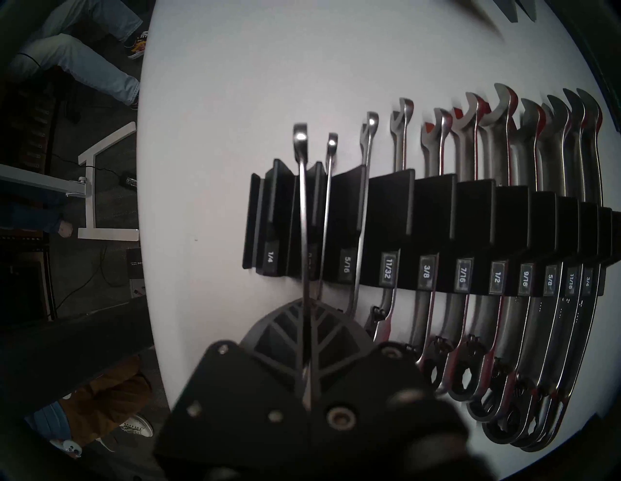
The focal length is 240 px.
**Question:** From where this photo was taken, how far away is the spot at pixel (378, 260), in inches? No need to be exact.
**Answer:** about 4 in

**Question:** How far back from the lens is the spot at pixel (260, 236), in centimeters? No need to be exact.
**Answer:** about 12 cm

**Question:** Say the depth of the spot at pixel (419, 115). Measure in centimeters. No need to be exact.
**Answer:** about 13 cm

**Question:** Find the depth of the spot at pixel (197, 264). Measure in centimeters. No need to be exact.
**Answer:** about 14 cm

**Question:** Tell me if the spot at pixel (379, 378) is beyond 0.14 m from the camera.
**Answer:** no

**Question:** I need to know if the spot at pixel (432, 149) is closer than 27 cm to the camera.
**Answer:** yes

